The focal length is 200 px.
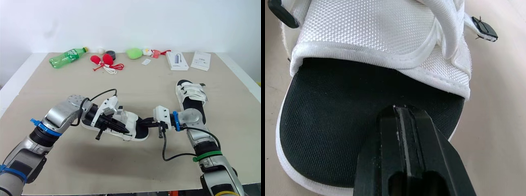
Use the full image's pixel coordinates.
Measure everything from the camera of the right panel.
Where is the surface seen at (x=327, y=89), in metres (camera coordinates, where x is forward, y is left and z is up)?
(0.094, 0.033, 0.004)

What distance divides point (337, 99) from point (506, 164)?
139mm

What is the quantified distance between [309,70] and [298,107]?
0.02m

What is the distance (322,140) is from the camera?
0.276ft

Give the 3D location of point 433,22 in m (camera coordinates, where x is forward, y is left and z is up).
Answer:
(0.107, -0.021, 0.041)

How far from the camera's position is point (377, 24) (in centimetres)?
8.7

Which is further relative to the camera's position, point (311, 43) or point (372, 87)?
point (372, 87)

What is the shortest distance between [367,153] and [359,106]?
36mm

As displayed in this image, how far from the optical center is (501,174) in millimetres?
150

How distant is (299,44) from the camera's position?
81 mm

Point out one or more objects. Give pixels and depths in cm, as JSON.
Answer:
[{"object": "black footbed", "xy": [338, 117], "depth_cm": 9.0}]

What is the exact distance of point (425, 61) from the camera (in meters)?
0.10

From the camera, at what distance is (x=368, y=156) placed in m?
0.06

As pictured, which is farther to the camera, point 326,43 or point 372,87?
point 372,87

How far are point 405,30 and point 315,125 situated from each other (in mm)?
61

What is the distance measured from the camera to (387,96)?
0.10 metres

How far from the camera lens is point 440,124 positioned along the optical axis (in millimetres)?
108
